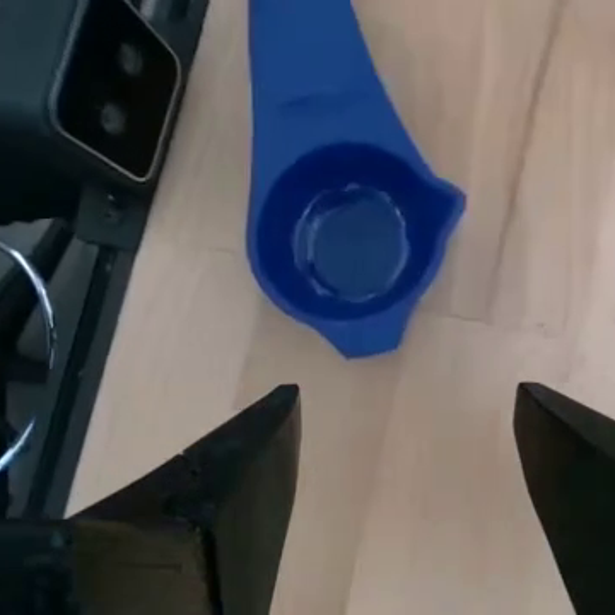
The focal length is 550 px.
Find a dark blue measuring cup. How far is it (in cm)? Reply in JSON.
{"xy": [356, 212], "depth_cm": 16.4}
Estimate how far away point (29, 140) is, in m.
0.14
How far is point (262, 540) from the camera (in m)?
0.08
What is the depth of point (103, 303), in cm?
18.1
